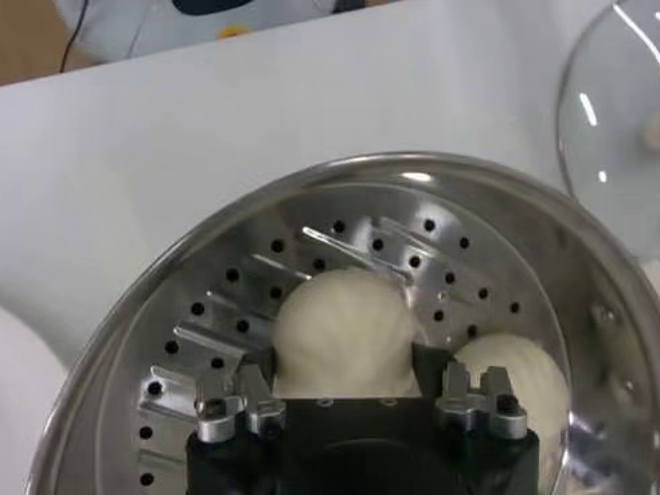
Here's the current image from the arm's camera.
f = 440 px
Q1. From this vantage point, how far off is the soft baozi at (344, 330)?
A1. 9.0 inches

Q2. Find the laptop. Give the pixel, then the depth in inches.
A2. I don't see any laptop in this image.

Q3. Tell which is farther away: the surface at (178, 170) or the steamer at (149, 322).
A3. the surface at (178, 170)

